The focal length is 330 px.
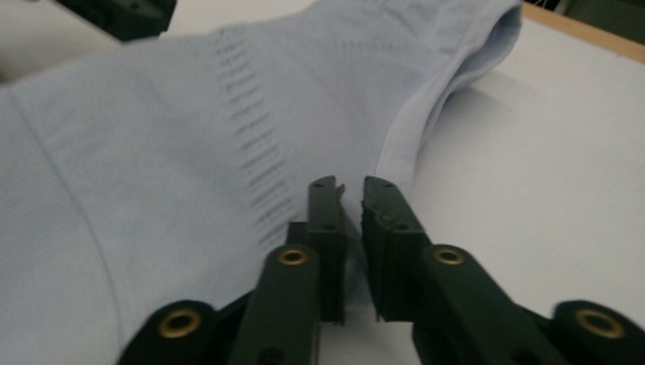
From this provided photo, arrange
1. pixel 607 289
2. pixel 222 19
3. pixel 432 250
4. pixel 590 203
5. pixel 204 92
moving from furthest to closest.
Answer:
pixel 222 19 → pixel 590 203 → pixel 607 289 → pixel 204 92 → pixel 432 250

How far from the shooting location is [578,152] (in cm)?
19.8

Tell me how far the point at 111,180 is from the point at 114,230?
1.6cm

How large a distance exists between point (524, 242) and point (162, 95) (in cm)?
17.0

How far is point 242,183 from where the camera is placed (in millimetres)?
114

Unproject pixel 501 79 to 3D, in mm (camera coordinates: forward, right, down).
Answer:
(242, 132, -76)

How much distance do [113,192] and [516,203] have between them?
0.590ft

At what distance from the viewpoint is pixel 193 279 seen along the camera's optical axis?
9.7 cm

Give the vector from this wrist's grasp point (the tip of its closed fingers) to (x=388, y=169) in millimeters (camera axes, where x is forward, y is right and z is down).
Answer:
(23, 19, -12)

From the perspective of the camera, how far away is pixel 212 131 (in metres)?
0.116

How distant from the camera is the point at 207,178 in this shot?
0.111 meters

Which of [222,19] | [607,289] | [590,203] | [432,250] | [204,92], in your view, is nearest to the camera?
[432,250]

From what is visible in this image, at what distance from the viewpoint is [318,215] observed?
0.082 m

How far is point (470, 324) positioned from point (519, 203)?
0.476 feet

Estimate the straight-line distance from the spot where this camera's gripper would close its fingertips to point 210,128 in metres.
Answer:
0.054

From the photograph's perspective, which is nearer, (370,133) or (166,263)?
(166,263)

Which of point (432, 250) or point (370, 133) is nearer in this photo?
point (432, 250)

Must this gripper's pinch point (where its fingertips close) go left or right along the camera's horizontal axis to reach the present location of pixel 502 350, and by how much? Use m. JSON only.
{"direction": "right", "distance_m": 0.017}

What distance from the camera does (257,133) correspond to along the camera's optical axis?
0.122 meters

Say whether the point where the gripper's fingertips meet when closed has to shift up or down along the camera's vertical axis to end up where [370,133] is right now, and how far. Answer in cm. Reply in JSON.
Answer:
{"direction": "up", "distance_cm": 2.9}

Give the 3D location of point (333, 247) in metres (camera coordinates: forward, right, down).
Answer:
(0.075, 0.003, 0.015)

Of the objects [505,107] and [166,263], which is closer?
[166,263]

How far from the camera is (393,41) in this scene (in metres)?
0.186

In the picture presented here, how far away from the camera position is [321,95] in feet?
0.484

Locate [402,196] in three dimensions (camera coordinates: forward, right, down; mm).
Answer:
(89, 22, 4)

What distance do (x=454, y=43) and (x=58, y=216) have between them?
0.199 meters

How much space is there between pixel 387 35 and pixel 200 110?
0.395 ft
